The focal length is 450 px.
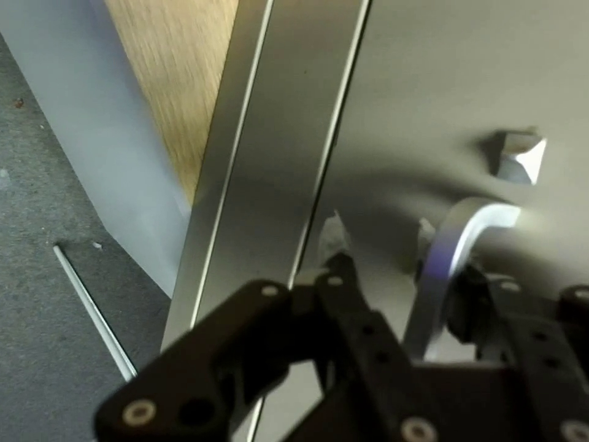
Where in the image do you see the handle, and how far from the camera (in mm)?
[442, 270], 139 mm

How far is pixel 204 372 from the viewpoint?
0.291 ft

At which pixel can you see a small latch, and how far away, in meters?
[521, 158], 0.160 meters

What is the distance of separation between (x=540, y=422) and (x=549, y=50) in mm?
139

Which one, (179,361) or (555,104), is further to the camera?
(555,104)

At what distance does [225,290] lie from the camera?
291 millimetres

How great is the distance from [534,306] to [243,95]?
0.707 feet

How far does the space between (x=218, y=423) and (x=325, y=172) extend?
0.546 feet

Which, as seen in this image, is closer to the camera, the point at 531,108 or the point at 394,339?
the point at 394,339

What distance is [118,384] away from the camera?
135.3 cm

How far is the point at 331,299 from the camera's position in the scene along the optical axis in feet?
0.381

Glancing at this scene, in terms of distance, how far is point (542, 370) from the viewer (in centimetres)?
8.5

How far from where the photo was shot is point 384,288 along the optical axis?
0.680 ft

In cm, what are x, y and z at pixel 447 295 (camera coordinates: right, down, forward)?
(4.7, 2.3, 13.8)

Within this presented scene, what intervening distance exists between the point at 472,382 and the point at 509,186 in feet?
0.332

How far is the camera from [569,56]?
0.156m

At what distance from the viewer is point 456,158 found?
7.24 inches

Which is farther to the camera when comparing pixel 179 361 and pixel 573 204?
pixel 573 204

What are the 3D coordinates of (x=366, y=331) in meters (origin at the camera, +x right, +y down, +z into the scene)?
(0.015, 0.024, 0.096)
